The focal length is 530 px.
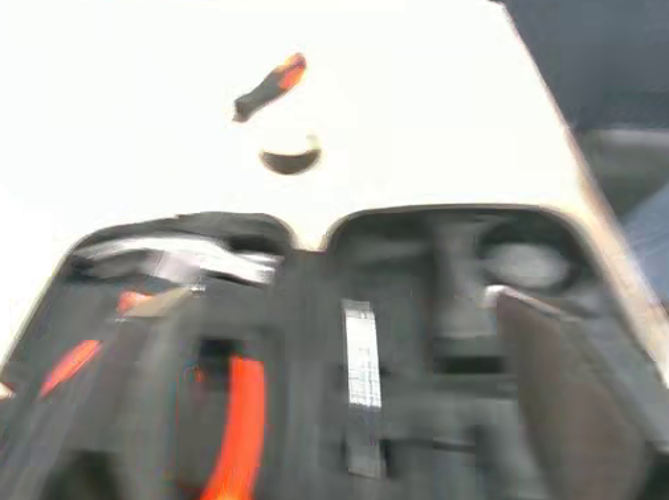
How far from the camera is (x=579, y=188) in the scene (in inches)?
12.41

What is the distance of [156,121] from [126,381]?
1.106 feet

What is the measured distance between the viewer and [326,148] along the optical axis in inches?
13.52

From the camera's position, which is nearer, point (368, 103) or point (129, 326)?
point (129, 326)

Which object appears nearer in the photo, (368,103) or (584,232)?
(584,232)

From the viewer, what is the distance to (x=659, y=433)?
0.061m

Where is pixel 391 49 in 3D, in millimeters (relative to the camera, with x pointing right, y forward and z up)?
(45, 431, 162)

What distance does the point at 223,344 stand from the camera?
0.239 meters

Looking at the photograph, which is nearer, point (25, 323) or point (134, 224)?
point (25, 323)

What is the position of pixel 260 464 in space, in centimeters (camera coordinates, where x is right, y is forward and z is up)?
(-2.8, 19.3, -8.2)

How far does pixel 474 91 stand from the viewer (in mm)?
390

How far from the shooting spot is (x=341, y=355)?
0.232 m

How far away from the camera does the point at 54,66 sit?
42.9cm

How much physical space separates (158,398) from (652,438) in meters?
0.063

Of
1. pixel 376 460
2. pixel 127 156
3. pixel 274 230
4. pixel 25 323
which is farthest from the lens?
pixel 127 156

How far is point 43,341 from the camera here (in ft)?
0.759

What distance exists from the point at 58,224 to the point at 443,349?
22.9 cm

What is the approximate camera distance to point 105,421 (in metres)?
0.062

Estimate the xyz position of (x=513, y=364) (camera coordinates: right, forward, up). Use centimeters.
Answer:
(3.2, 9.5, -2.1)

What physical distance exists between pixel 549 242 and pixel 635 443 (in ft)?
0.747

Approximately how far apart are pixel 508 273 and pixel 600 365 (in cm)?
19.8

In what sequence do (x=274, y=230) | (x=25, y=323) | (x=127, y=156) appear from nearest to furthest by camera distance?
1. (x=25, y=323)
2. (x=274, y=230)
3. (x=127, y=156)
